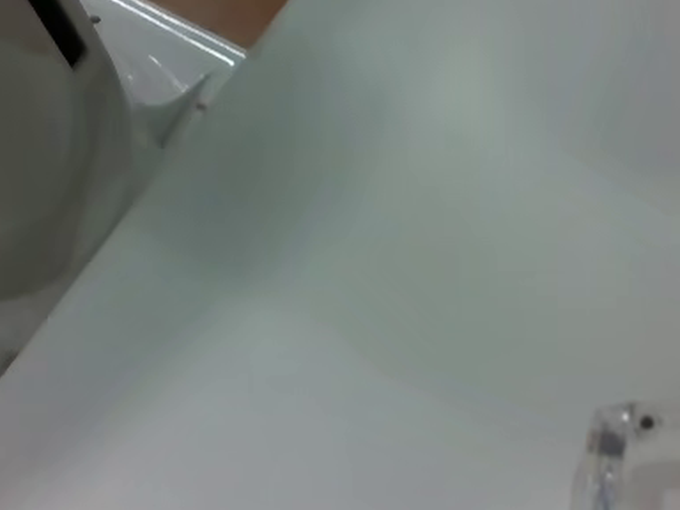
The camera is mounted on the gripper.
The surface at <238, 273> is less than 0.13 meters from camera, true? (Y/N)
N
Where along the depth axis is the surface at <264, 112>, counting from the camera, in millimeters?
Around 266 millimeters
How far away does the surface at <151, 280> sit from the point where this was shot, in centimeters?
Around 25.5 centimeters
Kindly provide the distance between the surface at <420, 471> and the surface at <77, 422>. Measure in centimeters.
Around 7.9 centimeters
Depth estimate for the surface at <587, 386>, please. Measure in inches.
Around 9.6 inches
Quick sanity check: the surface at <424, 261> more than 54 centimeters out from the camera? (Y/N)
N
